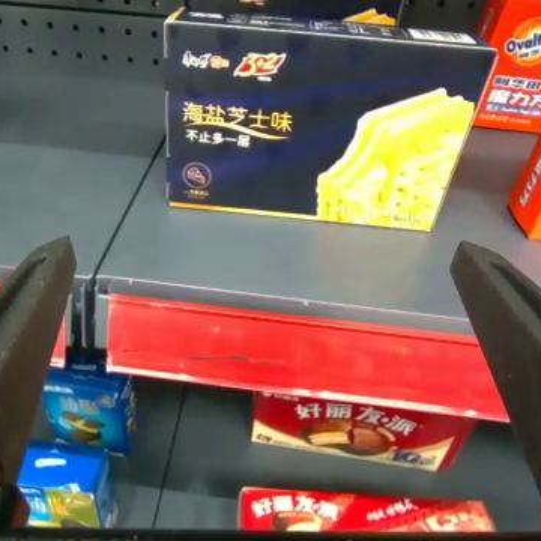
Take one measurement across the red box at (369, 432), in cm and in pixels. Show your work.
True span ≈ 26.7 cm
Edge pixels: (254, 418), (462, 445)
Span in the image = √((462 − 254)² + (445 − 418)²) = 210 px
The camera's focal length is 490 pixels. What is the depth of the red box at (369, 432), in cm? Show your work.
Distance from the camera = focal length × true span ÷ span in the image = 490 × 26.7 ÷ 210 = 62.3 cm
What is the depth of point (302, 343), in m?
0.258
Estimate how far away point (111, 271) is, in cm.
26.7
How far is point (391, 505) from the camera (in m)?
0.505
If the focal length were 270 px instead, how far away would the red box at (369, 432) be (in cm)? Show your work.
Distance from the camera = focal length × true span ÷ span in the image = 270 × 26.7 ÷ 210 = 34.3 cm
